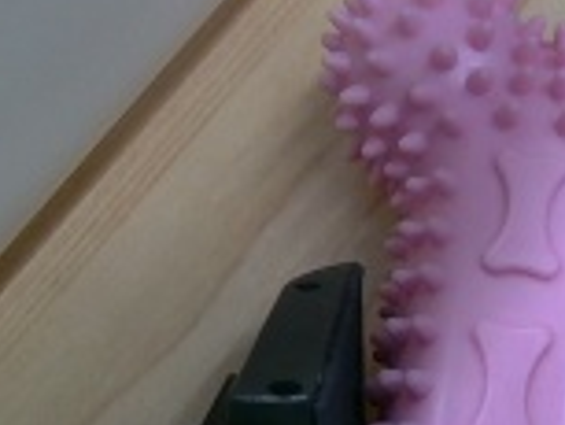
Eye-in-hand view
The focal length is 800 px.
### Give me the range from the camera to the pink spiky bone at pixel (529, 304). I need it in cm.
7.7 cm

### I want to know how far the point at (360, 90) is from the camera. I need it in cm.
9.4 cm

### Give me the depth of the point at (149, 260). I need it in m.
0.126 m

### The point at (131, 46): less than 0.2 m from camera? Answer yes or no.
yes

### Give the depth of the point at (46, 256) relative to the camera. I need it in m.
0.130 m

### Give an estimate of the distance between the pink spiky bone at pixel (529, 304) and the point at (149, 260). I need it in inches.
2.6 in

